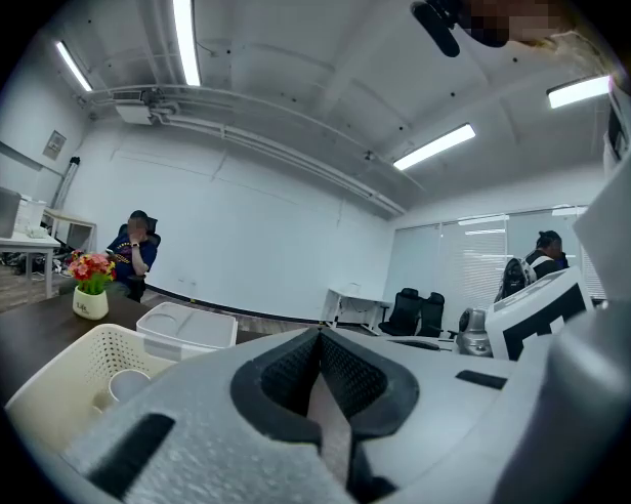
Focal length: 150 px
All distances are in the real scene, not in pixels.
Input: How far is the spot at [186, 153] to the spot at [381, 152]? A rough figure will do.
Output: 12 ft.
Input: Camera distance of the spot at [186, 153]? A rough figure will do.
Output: 7 ft.
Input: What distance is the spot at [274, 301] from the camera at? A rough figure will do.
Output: 8 ft.
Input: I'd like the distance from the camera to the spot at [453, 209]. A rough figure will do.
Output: 7 ft.
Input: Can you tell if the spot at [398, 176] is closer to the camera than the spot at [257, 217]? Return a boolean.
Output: False
